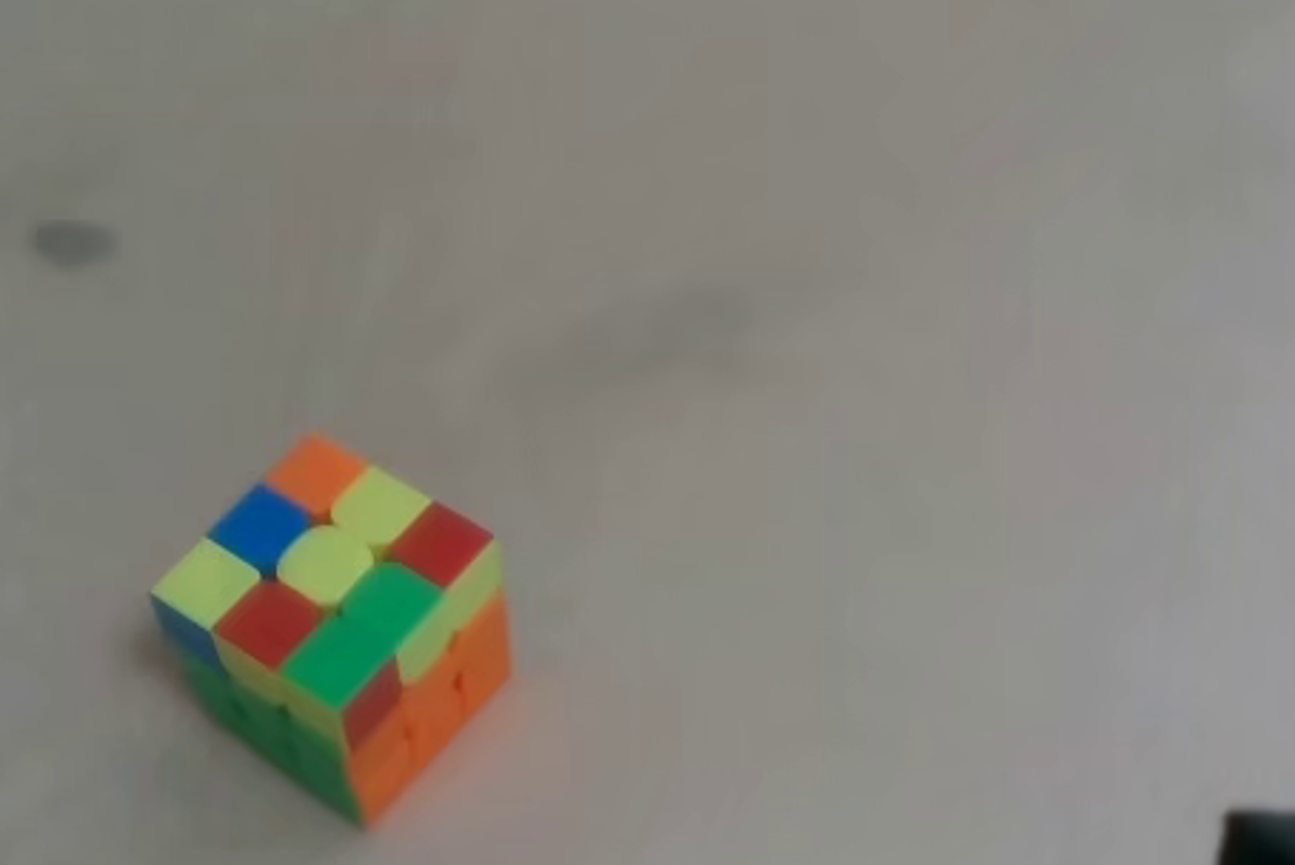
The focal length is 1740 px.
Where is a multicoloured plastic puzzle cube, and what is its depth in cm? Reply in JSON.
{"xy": [335, 618], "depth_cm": 37.6}
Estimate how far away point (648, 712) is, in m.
0.42
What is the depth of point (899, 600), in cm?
44.1
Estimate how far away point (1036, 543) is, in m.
0.45
